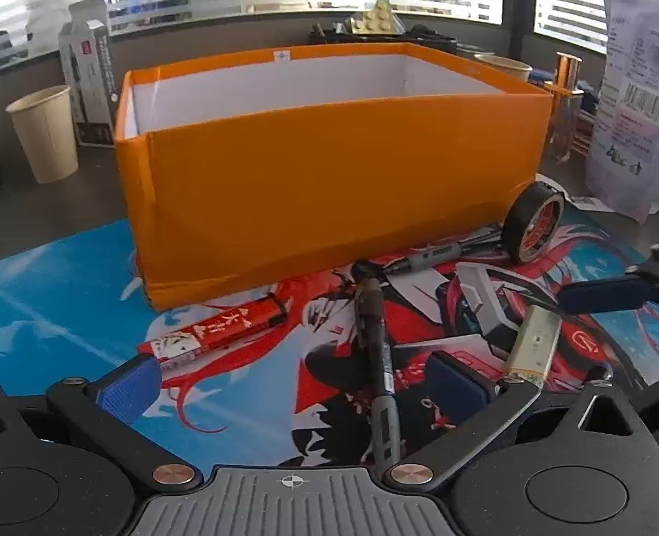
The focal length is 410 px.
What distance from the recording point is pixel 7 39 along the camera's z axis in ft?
1.056

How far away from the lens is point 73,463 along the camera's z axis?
5.4 centimetres

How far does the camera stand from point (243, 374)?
18.8 cm

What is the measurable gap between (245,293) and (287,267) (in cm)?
2.8

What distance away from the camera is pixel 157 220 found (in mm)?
182

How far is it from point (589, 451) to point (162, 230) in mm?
190

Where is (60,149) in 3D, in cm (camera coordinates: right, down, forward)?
(-27.9, -12.3, 34.2)

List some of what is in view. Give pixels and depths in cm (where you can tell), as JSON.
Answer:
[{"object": "paper cup", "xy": [45, 132], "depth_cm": 31.8}, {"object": "black marker", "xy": [377, 361], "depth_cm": 18.1}, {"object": "red lighter", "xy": [212, 330], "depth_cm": 19.4}, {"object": "plastic pouch", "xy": [636, 110]}, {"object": "orange box", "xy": [331, 165], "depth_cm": 20.2}]

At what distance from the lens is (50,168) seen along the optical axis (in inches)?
13.57

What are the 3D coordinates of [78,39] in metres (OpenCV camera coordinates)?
(-0.270, -0.251, 0.329)

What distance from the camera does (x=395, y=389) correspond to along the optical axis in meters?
0.173

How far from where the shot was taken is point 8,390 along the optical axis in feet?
0.526

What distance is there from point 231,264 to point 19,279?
0.563 ft

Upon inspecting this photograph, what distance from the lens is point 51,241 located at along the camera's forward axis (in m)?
0.269

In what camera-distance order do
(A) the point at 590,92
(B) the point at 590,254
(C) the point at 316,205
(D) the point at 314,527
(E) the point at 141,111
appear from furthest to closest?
(A) the point at 590,92 > (E) the point at 141,111 > (B) the point at 590,254 > (C) the point at 316,205 > (D) the point at 314,527

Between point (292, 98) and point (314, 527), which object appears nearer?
point (314, 527)

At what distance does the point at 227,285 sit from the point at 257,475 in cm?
17.1

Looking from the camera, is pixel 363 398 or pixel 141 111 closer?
pixel 363 398
